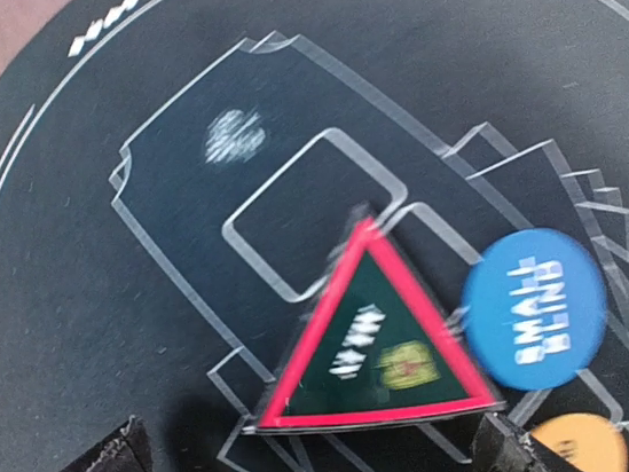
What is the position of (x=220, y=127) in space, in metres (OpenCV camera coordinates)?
(-0.031, -0.036, 0.124)

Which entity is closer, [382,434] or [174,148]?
[382,434]

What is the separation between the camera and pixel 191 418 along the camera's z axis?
102mm

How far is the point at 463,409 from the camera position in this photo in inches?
3.55

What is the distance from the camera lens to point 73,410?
103mm

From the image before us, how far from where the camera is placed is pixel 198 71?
0.427 feet

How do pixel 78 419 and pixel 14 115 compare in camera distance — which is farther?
pixel 14 115

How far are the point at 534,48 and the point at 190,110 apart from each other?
0.445ft

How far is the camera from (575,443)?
0.09 metres

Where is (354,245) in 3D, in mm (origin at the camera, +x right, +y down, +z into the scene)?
(11, 3, 103)

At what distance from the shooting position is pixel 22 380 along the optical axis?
0.346ft

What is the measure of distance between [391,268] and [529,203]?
5.4 centimetres

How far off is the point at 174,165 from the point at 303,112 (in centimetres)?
4.6

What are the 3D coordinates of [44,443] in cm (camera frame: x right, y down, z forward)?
(-9.5, 7.3, 10.0)

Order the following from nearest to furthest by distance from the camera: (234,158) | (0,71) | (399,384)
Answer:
(399,384), (234,158), (0,71)

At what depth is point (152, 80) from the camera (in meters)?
0.13

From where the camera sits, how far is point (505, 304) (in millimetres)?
103

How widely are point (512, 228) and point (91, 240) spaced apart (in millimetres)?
137

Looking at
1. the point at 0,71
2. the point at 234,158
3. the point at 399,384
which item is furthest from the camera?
the point at 0,71

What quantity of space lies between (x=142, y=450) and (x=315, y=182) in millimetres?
92

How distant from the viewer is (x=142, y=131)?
0.411 ft

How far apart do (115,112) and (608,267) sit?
0.18m

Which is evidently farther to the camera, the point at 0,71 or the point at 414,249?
the point at 0,71
